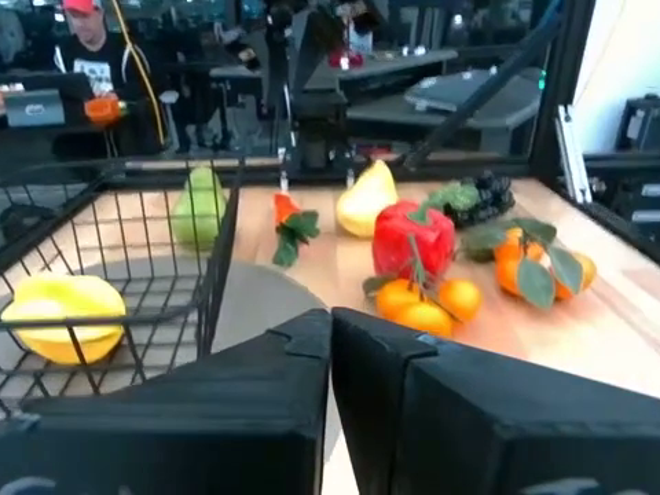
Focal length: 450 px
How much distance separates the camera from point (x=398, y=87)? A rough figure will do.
About 122 centimetres.
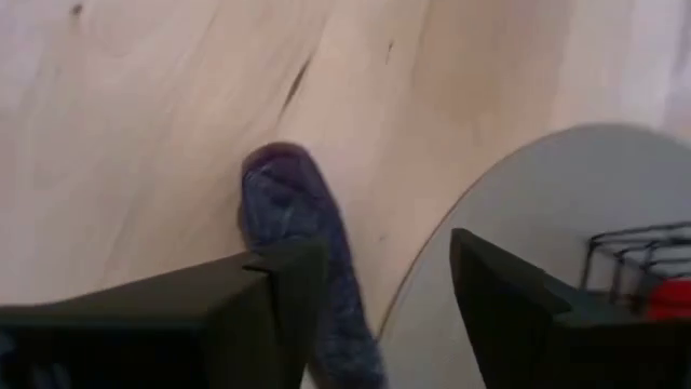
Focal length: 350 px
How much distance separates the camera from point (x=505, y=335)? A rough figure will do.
About 8 centimetres.
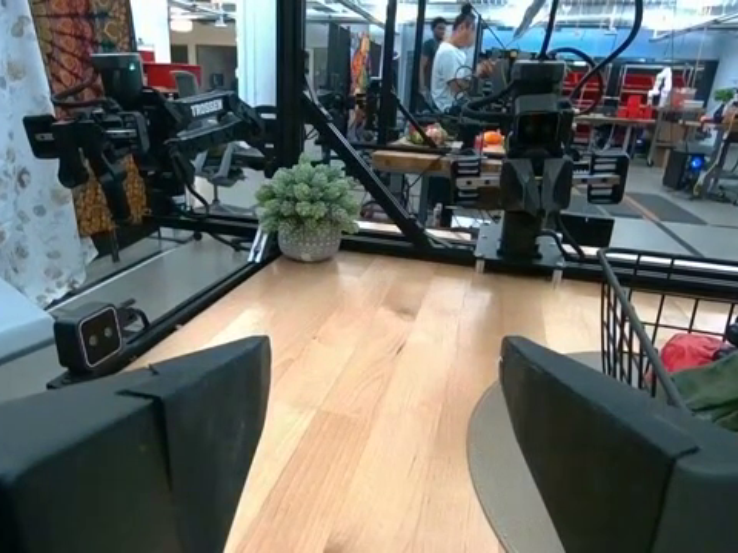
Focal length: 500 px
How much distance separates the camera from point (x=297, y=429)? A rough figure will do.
About 39 centimetres.
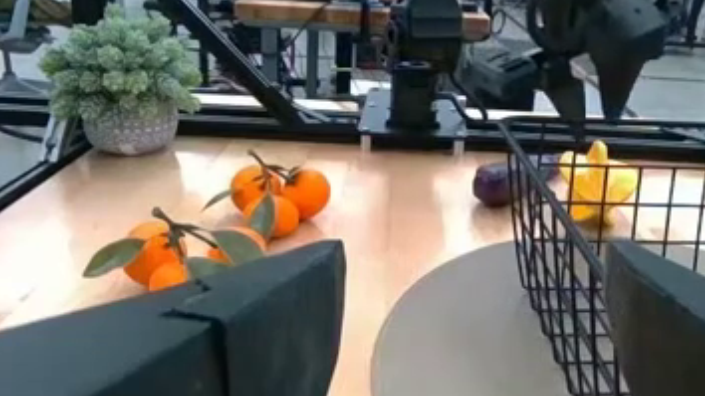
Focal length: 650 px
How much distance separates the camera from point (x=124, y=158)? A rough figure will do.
About 71 centimetres.
